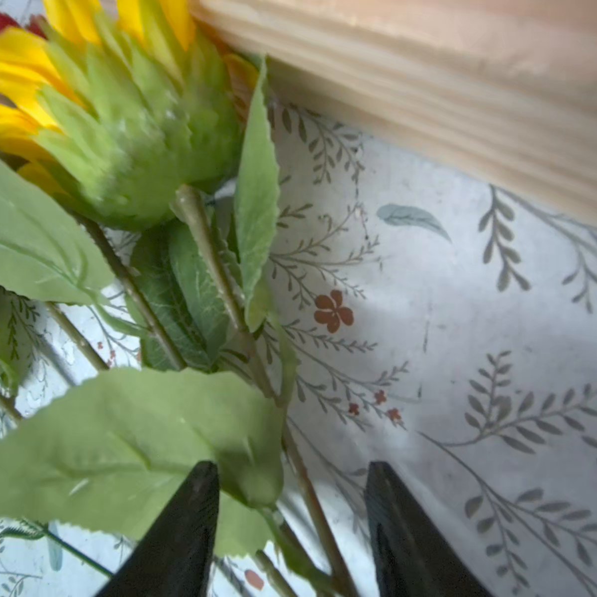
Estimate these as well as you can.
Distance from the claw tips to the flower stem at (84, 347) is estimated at 12.6 centimeters.
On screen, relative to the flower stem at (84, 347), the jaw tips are lower.
